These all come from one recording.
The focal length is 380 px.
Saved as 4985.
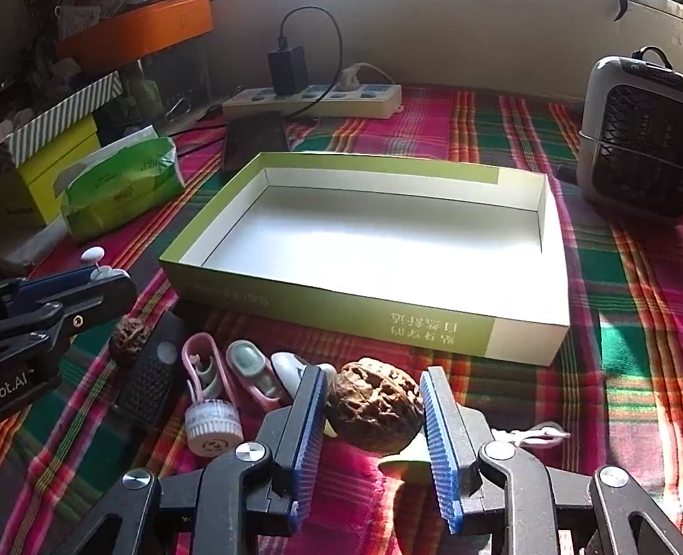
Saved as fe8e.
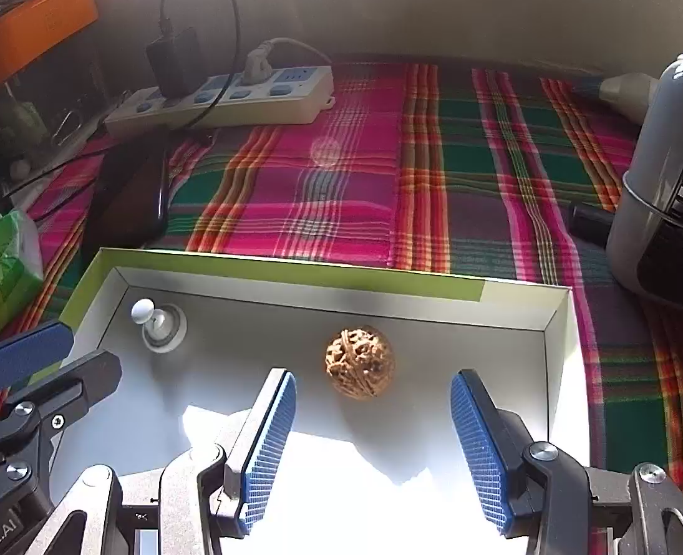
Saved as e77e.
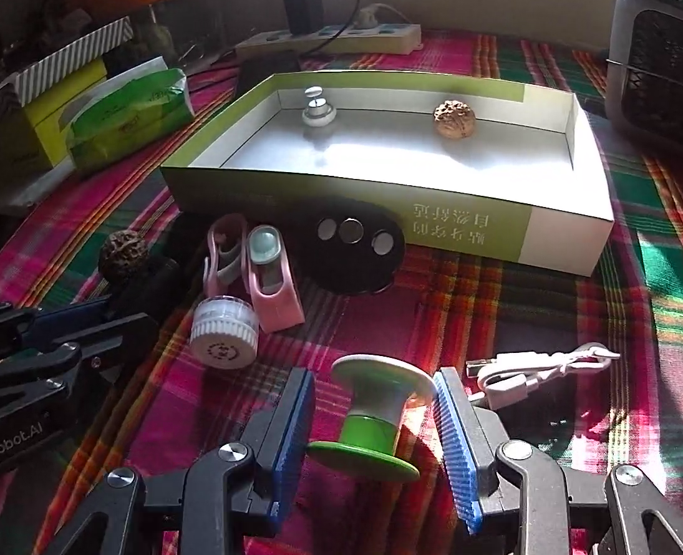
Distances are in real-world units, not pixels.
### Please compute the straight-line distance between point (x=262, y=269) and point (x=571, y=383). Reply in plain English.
The distance is about 132mm.

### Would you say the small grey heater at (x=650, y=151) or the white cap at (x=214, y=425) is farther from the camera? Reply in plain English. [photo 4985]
Farther: the small grey heater

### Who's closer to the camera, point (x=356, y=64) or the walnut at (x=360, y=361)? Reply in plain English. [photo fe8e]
The closer one is the walnut at (x=360, y=361).

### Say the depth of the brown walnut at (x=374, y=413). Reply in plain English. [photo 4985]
It's roughly 97mm from the lens.

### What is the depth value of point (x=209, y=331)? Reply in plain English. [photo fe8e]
Approximately 183mm.

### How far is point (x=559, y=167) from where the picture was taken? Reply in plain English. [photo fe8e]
I'd estimate 237mm.

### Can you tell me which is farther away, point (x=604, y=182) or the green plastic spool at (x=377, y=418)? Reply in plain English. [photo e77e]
Point (x=604, y=182) is the more distant one.

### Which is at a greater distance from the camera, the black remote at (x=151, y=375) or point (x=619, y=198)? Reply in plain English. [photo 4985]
The farther one is point (x=619, y=198).

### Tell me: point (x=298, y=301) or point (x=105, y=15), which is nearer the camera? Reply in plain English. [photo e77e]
It looks like point (x=298, y=301) is nearer.

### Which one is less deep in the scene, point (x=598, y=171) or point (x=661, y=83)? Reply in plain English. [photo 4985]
Point (x=661, y=83).

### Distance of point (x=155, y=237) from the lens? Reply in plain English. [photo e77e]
I'd say 217mm.

